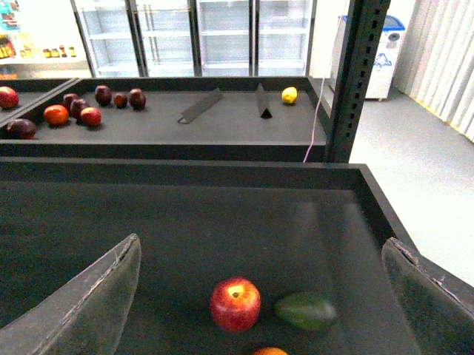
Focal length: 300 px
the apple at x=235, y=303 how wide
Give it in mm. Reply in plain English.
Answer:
To grasp the apple at x=235, y=303, the gripper must open about 82 millimetres.
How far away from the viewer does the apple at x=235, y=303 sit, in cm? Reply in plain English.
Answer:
In this image, the depth of the apple at x=235, y=303 is roughly 44.8 centimetres.
